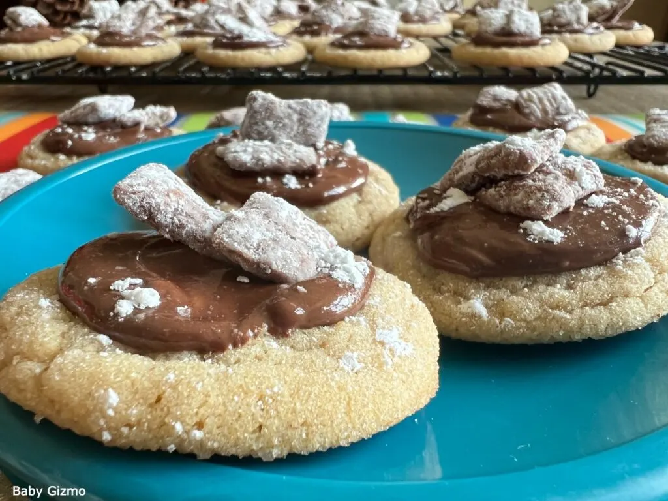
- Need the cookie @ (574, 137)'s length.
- 55mm
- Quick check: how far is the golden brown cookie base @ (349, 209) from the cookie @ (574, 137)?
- 113mm
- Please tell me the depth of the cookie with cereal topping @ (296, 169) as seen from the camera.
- 242mm
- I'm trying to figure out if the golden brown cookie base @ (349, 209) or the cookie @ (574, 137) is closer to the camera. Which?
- The golden brown cookie base
